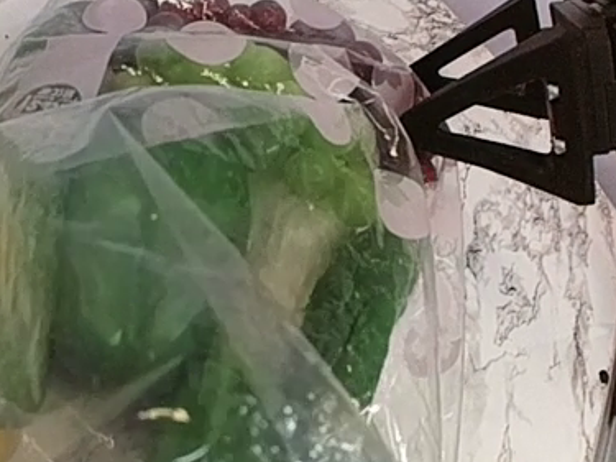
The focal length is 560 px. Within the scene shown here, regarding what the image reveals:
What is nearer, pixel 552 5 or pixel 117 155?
pixel 117 155

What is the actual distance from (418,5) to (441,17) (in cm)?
3.4

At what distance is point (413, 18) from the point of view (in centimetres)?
48.5

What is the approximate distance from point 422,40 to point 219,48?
0.34 metres

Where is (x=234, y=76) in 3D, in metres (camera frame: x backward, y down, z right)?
(-0.170, -0.049, -0.023)

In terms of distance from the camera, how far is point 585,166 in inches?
7.45

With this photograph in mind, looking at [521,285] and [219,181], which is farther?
[521,285]

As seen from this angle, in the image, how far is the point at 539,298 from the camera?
37.6 centimetres

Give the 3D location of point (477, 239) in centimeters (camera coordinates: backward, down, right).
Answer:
(-36.3, 0.4, 11.4)

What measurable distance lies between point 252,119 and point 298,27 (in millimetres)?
83

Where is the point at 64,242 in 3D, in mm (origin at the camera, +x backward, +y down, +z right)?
(-126, 2, -59)

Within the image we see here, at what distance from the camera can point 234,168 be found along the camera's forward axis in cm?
15.0

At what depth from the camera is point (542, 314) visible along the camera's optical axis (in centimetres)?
36.8

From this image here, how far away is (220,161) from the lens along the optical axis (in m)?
0.15

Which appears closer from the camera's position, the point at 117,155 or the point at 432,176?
the point at 117,155

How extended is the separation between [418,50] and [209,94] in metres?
0.34

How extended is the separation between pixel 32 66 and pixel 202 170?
0.235 feet

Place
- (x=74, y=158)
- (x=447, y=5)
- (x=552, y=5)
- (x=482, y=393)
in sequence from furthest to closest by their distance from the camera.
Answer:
(x=447, y=5), (x=482, y=393), (x=552, y=5), (x=74, y=158)

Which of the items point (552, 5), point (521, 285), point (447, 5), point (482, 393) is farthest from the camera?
point (447, 5)

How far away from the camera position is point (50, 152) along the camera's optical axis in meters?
0.13

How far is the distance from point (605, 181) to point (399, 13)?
1.037ft

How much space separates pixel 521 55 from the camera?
0.18 meters

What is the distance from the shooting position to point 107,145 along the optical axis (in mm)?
137
